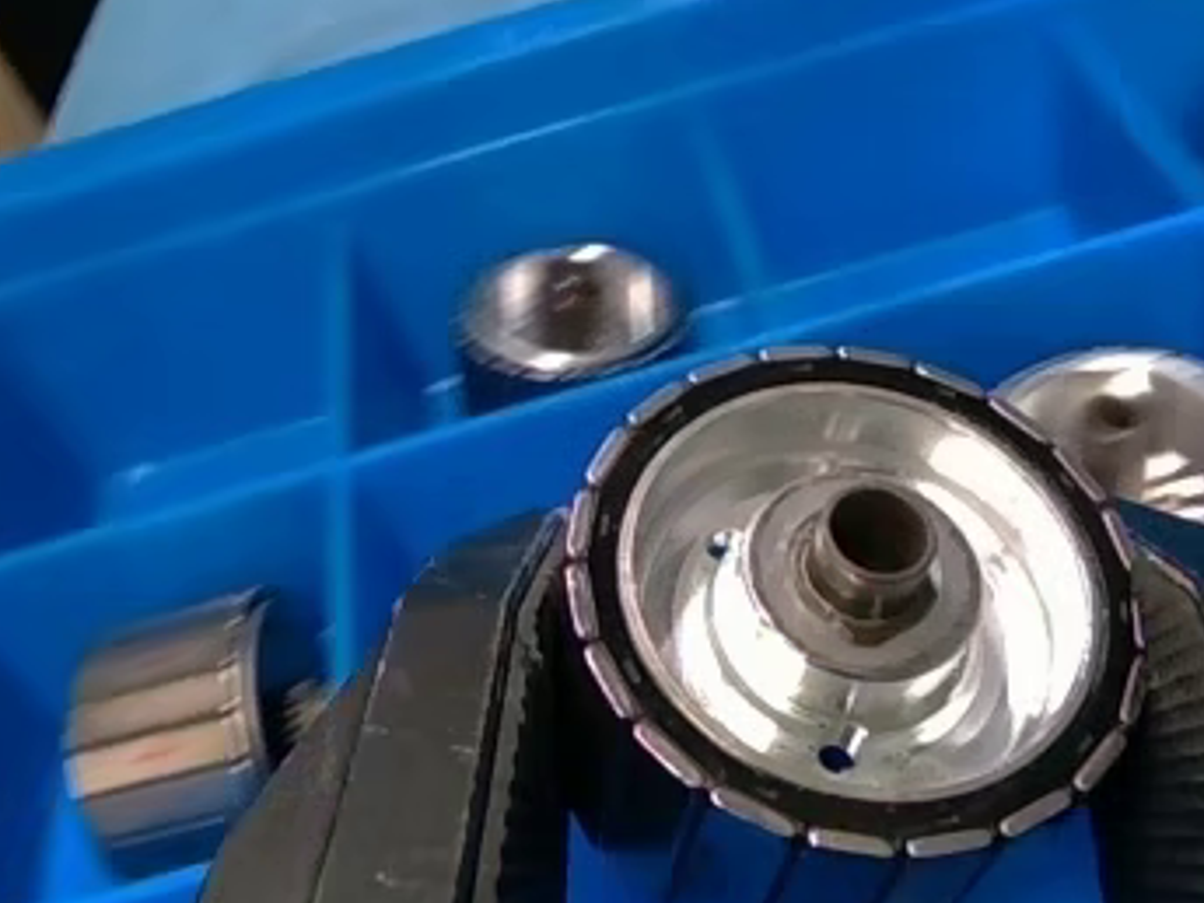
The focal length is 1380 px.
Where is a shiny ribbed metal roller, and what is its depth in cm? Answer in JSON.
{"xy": [855, 628], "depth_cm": 8.0}
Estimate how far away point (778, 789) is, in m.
0.075
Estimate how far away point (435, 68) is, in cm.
16.8
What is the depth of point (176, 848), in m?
0.140
